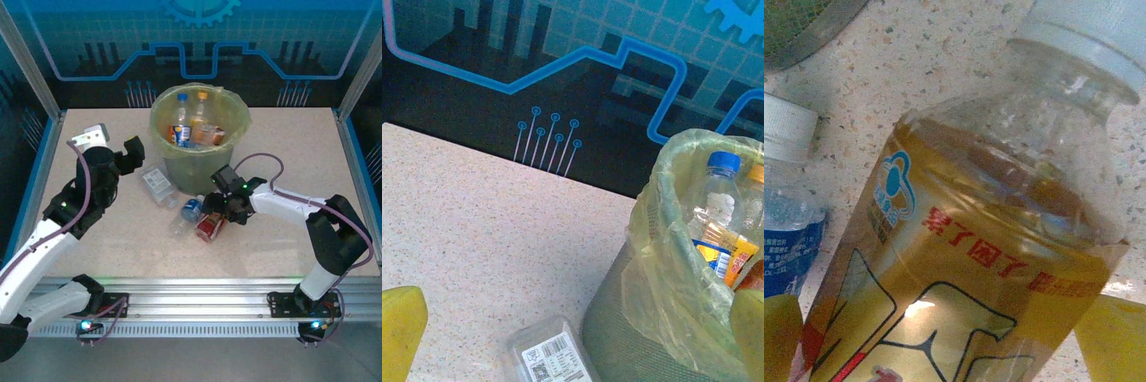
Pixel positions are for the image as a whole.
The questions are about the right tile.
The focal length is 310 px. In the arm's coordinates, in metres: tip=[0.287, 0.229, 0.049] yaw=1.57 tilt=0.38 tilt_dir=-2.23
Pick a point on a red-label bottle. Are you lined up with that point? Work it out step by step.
Red-label bottle: pixel (955, 263)
Spot straight below the gripper: (936, 310)
Offset right in the picture: about 0.013 m
Offset up in the picture: about 0.029 m
Picture right, in the arm's axes = (cos(yaw), sin(yaw)) = (cos(1.57), sin(1.57)) = (0.001, 1.000)
Picture up, in the arm's axes = (-sin(yaw), cos(yaw)) = (-1.000, 0.001)
Move = offset right * picture right + offset up * picture up = 0.013 * (0.001, 1.000) + 0.029 * (-1.000, 0.001) = (-0.029, 0.013) m
Goal = tip + move = (0.287, 0.229) + (-0.029, 0.013) = (0.258, 0.242) m
Distance to move = sqrt((-0.029)^2 + 0.013^2) = 0.032 m
Lined up (within 0.02 m)? 0.032 >= 0.02, so no
